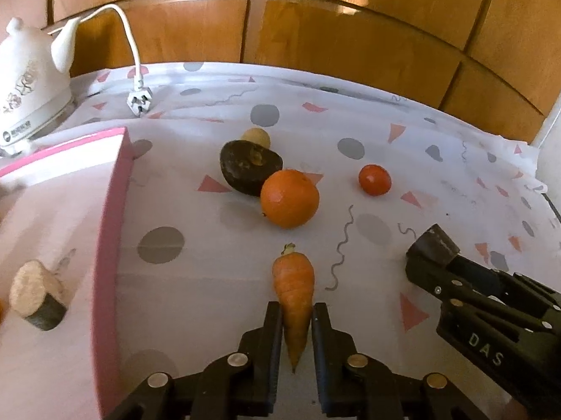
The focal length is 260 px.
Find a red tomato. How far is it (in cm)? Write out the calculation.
Pixel: (375, 180)
Opposite edges: (362, 168), (387, 193)
Apparent size = √((387 − 362)² + (193 − 168)²) = 35 px
Physical size ≈ 3.1 cm
Distance = focal length × physical size / apparent size = 260 × 3.1 / 35 = 23.0 cm
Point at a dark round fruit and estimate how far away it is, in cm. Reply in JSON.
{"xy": [248, 166], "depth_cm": 17.7}
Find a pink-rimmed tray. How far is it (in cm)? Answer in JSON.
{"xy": [116, 209], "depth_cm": 13.9}
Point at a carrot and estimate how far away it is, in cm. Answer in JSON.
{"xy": [294, 280], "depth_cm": 12.6}
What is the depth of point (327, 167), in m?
0.240
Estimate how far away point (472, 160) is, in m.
0.326
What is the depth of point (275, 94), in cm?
31.5
